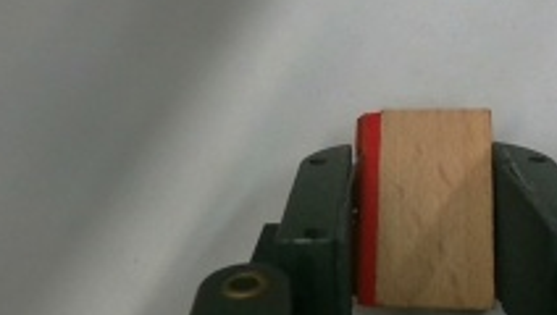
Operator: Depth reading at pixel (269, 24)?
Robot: 131 mm
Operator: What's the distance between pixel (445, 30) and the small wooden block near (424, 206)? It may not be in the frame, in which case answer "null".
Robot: 52 mm
